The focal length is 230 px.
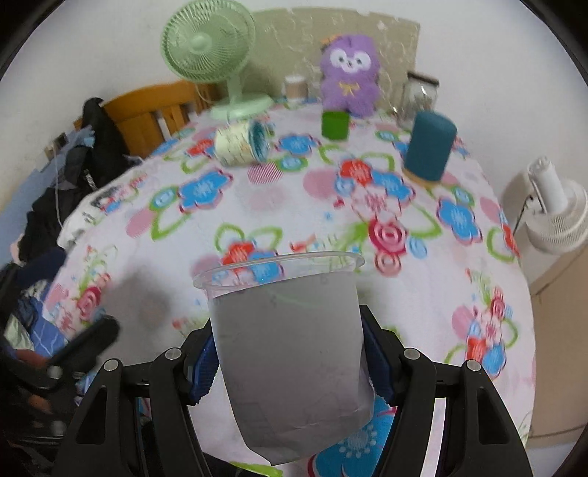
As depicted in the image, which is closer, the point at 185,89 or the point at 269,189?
the point at 269,189

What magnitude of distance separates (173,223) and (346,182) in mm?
237

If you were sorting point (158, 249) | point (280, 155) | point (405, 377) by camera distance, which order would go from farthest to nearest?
1. point (280, 155)
2. point (158, 249)
3. point (405, 377)

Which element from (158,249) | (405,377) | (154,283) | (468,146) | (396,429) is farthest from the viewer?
(468,146)

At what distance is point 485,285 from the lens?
19.0 cm

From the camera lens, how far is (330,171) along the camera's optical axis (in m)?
0.308

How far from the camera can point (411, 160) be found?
280 mm

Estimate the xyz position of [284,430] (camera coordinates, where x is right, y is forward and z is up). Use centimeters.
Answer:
(-0.2, 6.0, -6.2)

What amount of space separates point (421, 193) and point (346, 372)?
0.298 m

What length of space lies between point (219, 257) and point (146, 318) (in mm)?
105

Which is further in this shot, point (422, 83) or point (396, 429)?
point (422, 83)

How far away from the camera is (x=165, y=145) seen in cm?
41.7

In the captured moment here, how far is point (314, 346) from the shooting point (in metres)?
0.063

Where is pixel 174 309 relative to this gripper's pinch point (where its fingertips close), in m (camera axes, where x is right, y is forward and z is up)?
(-0.118, 0.068, -0.022)

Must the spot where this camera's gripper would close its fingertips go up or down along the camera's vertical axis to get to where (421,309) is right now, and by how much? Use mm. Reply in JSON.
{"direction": "down", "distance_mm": 19}

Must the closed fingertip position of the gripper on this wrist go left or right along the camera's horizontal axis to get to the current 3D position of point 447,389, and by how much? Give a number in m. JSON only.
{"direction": "right", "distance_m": 0.057}

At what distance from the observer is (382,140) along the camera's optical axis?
0.370 meters

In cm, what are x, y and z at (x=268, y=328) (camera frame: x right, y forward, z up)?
(-0.7, 6.4, -2.3)

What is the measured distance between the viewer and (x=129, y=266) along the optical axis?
0.229 meters

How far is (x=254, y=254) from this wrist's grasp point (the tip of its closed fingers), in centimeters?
11.5

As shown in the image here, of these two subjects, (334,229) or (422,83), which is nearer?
(334,229)

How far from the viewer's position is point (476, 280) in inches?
7.70

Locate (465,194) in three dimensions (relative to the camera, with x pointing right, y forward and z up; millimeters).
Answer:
(281, 280, 93)

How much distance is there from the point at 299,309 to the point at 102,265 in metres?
0.314

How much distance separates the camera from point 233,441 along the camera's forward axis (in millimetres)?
128

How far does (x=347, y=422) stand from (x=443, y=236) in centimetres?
25.3

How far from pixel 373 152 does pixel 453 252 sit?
0.704ft
